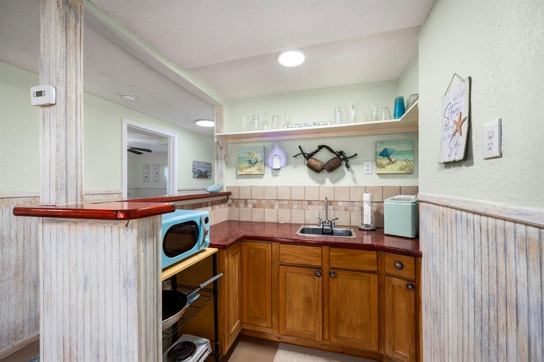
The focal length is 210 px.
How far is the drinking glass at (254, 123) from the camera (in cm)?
240.6
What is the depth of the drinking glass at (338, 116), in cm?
216.2
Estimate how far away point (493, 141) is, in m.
0.774
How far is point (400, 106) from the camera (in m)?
1.865
